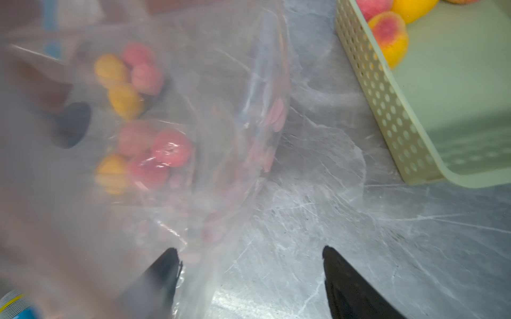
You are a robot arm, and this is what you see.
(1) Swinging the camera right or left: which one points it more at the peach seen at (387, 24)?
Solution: right
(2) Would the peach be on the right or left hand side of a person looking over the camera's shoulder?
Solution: right
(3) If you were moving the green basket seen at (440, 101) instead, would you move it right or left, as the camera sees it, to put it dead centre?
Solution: left
